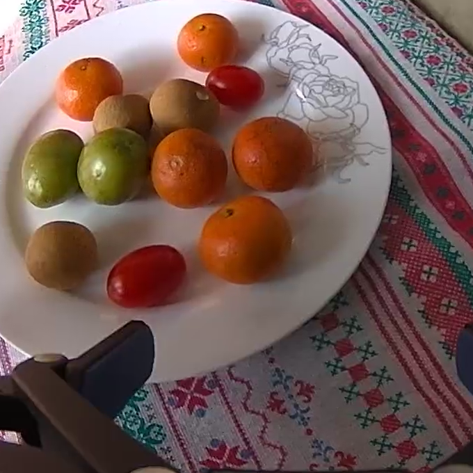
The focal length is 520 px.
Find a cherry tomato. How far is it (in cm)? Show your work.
Position in the image: (147, 277)
Endpoints: (143, 248), (149, 306)
Size in pixels = √((149 − 143)² + (306 − 248)²) = 58 px
Real size ≈ 2.1 cm
Distance from the camera = focal length × real size ÷ size in pixels = 520 × 2.1 ÷ 58 = 18.8 cm
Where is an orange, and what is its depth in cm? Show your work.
Position in the image: (247, 236)
Endpoints: (201, 261), (287, 222)
Size in pixels = √((287 − 201)² + (261 − 222)²) = 94 px
Real size ≈ 3.4 cm
Distance from the camera = focal length × real size ÷ size in pixels = 520 × 3.4 ÷ 94 = 18.8 cm
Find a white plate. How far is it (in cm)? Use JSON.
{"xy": [317, 85], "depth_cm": 23.8}
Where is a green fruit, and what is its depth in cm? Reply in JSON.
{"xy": [51, 161], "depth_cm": 19.8}
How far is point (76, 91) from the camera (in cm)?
22.1
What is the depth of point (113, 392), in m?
0.098
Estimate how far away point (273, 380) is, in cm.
18.0
